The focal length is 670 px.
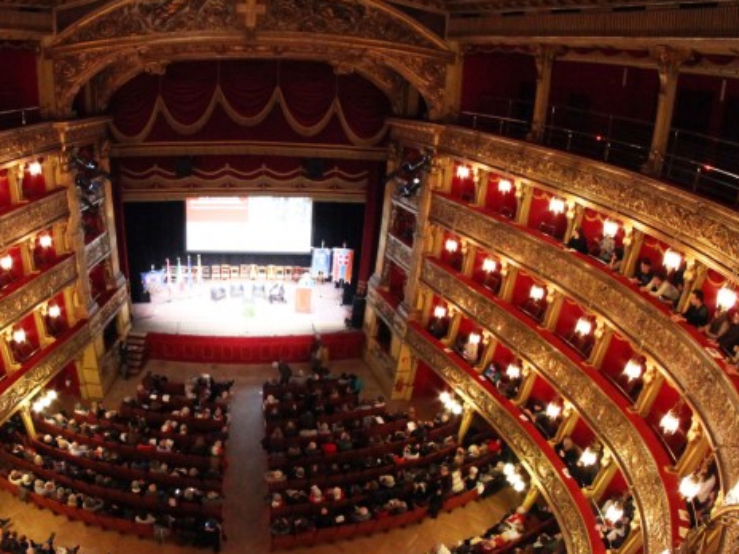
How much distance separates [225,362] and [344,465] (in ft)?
21.5

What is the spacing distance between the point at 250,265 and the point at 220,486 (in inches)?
415

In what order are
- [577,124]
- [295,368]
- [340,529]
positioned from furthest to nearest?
1. [295,368]
2. [577,124]
3. [340,529]

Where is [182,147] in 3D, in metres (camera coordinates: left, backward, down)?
(5.67, -19.74, -3.89)

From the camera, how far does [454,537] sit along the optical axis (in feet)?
48.0

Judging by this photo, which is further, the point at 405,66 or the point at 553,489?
the point at 405,66

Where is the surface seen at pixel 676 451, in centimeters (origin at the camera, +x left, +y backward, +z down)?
(-505, -1244, 301)

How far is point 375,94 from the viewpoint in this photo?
20292mm

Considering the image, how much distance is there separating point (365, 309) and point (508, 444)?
24.9 feet

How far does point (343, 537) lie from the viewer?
13.8m

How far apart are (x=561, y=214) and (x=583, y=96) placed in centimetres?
253

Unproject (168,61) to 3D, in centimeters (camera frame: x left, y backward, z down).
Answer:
(555, -1804, -588)

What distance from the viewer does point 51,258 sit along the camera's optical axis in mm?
17018

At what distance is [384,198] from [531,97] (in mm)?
5249

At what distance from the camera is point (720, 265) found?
1071 centimetres

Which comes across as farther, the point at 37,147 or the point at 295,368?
the point at 295,368

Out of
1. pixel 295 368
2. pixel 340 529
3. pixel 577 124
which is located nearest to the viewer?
pixel 340 529

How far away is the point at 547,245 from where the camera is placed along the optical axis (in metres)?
14.9

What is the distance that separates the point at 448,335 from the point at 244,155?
26.2 feet

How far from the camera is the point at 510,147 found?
15770mm

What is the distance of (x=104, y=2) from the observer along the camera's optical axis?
14964mm

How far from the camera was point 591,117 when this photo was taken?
51.9ft

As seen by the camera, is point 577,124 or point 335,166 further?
point 335,166
